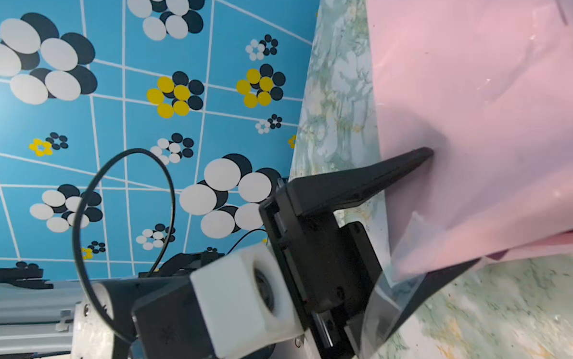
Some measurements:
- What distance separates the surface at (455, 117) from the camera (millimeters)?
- About 151 millimeters.
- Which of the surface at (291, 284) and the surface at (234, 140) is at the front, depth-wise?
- The surface at (291, 284).
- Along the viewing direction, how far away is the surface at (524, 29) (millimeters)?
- About 112 millimeters.
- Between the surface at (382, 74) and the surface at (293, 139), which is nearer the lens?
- The surface at (382, 74).
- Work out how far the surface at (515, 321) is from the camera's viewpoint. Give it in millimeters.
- About 176 millimeters.
